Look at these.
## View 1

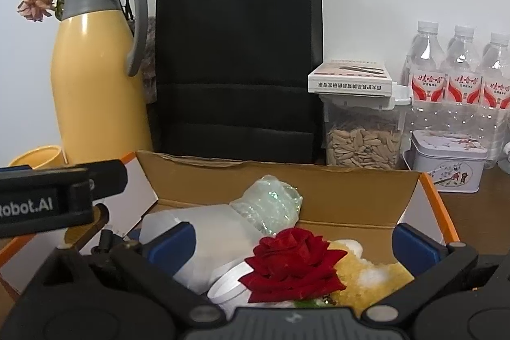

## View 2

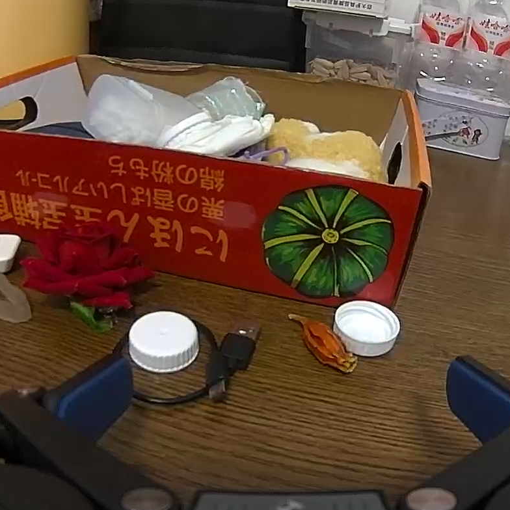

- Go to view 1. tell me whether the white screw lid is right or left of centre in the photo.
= right
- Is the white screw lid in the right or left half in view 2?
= left
